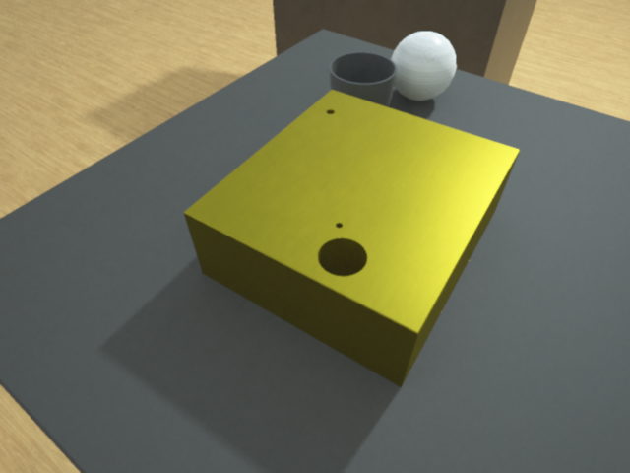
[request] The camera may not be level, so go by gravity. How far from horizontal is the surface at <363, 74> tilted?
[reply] Approx. 84 degrees
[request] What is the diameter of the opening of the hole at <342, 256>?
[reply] Approx. 3 centimetres
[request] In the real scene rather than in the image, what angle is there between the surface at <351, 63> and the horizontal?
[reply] Approx. 88 degrees
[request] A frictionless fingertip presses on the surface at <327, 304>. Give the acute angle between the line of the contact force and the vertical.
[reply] Approx. 90 degrees
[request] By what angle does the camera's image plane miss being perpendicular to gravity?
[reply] Approx. 43 degrees
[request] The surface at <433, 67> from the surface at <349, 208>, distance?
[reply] Approx. 23 centimetres
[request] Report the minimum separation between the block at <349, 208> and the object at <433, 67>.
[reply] Approx. 10 centimetres
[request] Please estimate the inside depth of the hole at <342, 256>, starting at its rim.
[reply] Approx. 3 centimetres
